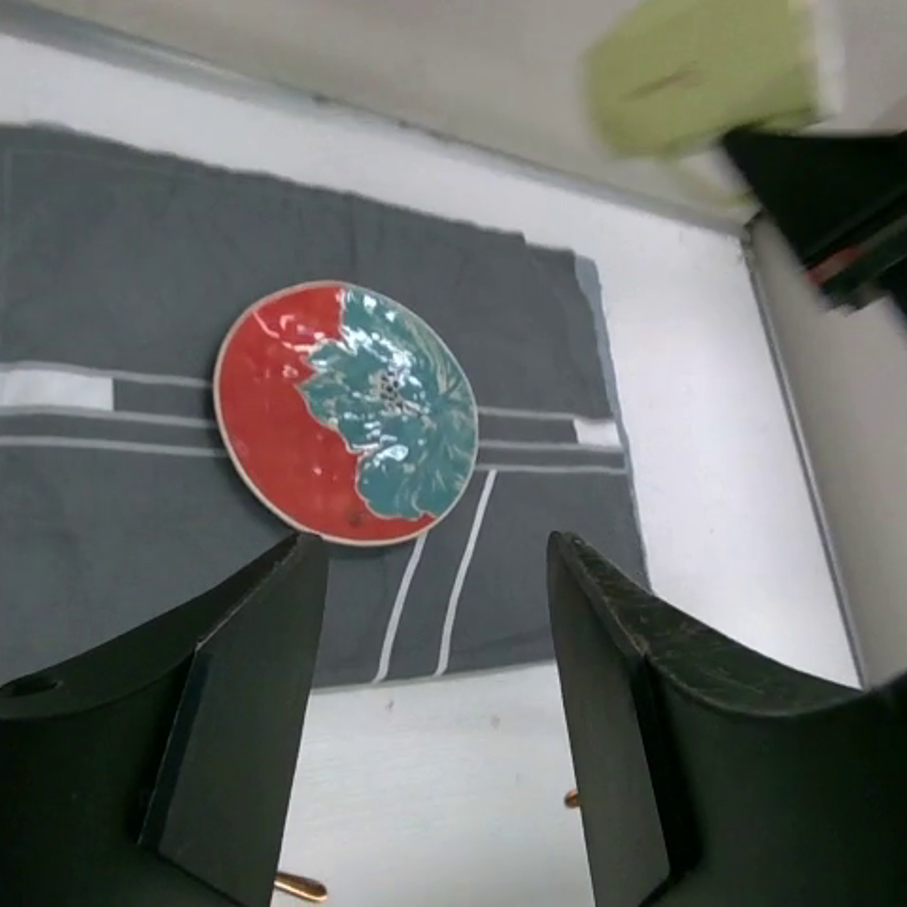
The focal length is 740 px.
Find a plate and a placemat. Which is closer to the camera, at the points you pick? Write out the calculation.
Plate: pixel (344, 397), depth ≈ 58.2 cm
Placemat: pixel (118, 259), depth ≈ 52.8 cm
Compare the depths: 52.8 < 58.2
Closer to the camera: placemat
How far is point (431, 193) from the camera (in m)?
0.710
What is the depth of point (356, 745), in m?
0.510
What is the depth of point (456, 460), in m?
0.606
